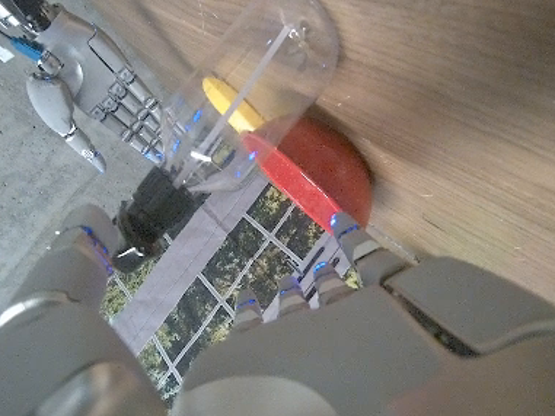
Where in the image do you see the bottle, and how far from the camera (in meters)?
(239, 101), 0.179 meters

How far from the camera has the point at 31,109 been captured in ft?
2.698

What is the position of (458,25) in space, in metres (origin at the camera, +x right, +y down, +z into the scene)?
(0.071, -0.065, 0.132)

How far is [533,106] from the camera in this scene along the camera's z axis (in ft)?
0.436

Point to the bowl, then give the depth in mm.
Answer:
[316,166], 264 mm

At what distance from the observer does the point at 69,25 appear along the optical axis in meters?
0.382

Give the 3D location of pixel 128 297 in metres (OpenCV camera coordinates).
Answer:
(-0.448, 0.251, 0.974)

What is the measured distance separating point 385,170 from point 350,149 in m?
0.035

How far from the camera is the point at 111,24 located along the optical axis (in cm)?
83.1

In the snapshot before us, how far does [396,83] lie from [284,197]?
693 mm

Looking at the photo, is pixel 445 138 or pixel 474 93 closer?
pixel 474 93

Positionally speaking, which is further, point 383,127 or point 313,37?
point 383,127

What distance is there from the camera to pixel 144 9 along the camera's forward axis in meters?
0.481

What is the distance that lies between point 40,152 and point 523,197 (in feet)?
3.400

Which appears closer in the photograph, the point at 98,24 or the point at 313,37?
the point at 313,37

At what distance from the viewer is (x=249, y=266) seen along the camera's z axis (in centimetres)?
83.0

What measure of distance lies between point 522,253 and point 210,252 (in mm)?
777

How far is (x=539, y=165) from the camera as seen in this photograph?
15.2 centimetres

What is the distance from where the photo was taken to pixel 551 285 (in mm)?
222
